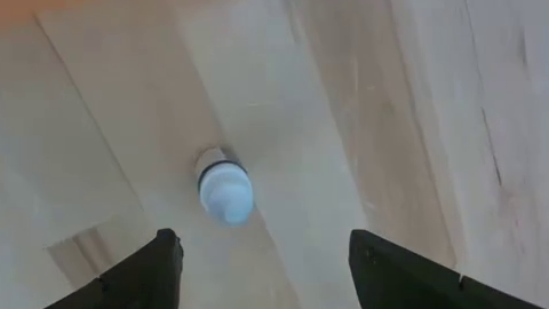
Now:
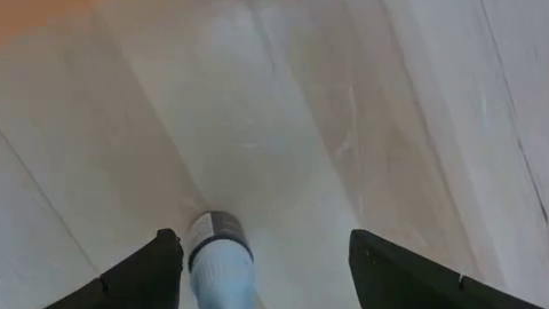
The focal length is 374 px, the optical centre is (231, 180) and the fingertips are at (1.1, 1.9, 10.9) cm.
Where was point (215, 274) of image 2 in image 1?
[221, 185]
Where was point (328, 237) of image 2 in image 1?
[322, 179]
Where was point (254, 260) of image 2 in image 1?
[252, 184]
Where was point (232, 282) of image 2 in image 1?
[234, 190]
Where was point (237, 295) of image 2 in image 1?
[237, 200]
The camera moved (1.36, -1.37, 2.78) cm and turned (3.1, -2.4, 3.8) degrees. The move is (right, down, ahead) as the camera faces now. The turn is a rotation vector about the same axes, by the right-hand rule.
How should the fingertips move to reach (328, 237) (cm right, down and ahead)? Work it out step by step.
In image 1: (322, 179)
Lens distortion: small
With the camera's turn undone = (322, 179) rotated by (-3.1, 2.4, -3.8) degrees = (339, 193)
Shift in y = 193 − 237 = -44 px
Pixels from centre = 193 − 180 = 13 px
Depth = (focal length × move down − pixels from centre × move ahead) / shift = (374 × (-1.37) − 13 × 2.78) / (-44) = (-512.38 − 36.14) / (-44) = -548.52 / (-44) = 12.5 cm
Right of the camera = (x − centre x) × depth / focal length = (328 − 231) × 12.5 / 374 = 3.2 cm
Down from the camera = (y − centre y) × depth / focal length = (237 − 180) × 12.5 / 374 = 1.9 cm
From the fingertips = (right, down, depth) − fingertips = (3.2, 1.9, 12.5) − (1.1, 1.9, 10.9) = (2.1, 0.0, 1.6) cm
Between the fingers? maybe
